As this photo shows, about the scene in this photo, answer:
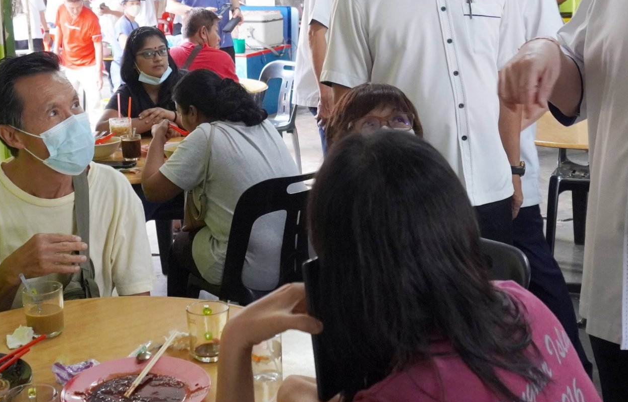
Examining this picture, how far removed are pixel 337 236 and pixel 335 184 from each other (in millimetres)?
73

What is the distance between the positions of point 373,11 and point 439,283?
5.30 ft

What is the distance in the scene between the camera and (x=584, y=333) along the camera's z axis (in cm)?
361

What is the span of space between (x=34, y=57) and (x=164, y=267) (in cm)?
161

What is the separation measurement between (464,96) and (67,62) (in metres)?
7.17

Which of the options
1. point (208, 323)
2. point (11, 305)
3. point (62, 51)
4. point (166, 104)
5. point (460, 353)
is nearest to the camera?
point (460, 353)

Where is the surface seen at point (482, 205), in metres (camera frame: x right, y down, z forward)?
(0.55, 0.01, 2.51)

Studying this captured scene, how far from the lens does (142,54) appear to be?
4.37 m

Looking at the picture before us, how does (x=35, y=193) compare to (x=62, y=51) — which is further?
(x=62, y=51)

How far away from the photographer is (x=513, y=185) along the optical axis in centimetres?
263

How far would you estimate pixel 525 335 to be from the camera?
109cm

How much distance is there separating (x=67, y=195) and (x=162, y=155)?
40.6 inches

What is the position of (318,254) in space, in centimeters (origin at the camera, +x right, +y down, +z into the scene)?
(0, 7, 108)

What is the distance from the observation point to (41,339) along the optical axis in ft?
5.60

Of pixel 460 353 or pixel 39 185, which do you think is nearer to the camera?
pixel 460 353

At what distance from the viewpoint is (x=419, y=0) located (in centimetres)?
244

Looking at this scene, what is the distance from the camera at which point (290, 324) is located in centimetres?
117

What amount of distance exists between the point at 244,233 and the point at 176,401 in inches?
51.7

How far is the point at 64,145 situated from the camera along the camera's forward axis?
207 centimetres

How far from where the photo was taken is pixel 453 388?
3.25 ft

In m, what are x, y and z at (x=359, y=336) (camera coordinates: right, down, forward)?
(0.06, 0.18, 1.06)

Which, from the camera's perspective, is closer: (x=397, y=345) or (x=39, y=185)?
(x=397, y=345)

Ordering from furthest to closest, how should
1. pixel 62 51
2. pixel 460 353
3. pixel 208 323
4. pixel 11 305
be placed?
pixel 62 51, pixel 11 305, pixel 208 323, pixel 460 353
